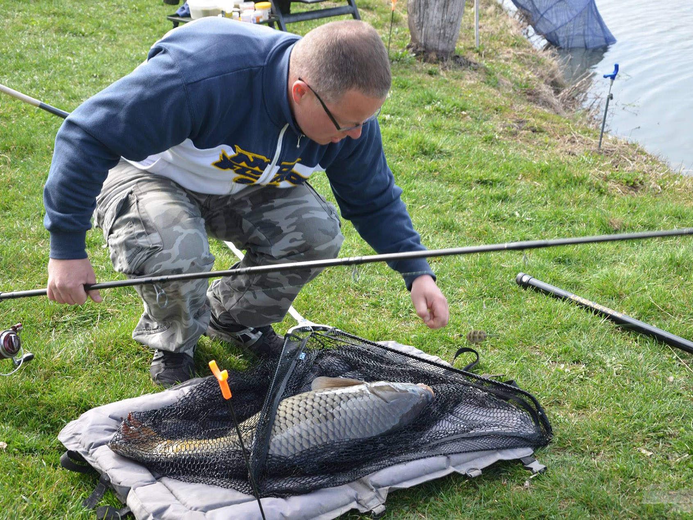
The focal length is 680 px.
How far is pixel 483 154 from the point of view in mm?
5420

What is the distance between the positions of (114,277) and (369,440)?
6.29ft

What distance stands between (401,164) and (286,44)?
2.90m

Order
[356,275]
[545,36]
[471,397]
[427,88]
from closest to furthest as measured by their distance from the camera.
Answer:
[471,397]
[356,275]
[427,88]
[545,36]

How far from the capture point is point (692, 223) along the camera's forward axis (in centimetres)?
445

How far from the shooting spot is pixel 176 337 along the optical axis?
262 cm

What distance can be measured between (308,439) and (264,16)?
19.4ft

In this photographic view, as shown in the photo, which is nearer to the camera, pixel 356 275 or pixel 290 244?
pixel 290 244

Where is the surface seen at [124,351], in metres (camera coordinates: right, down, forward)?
(-0.95, 0.39, 2.88)

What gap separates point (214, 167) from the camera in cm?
243

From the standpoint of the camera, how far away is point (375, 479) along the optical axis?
7.05ft

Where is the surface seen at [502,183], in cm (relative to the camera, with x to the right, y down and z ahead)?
(114, -56, 496)

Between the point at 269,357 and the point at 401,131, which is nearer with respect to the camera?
the point at 269,357

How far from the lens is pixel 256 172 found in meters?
2.48

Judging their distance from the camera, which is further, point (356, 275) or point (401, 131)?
point (401, 131)

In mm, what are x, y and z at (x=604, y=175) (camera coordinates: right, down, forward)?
(1974, -644, 5186)

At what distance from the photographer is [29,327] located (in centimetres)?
300

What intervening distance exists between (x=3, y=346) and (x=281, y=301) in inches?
40.1

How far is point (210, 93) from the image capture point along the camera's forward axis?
216 cm

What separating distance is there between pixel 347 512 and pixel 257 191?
1.25m

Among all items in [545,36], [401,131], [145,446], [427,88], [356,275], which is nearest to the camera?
[145,446]

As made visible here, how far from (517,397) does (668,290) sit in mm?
1473

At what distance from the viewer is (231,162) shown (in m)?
2.41
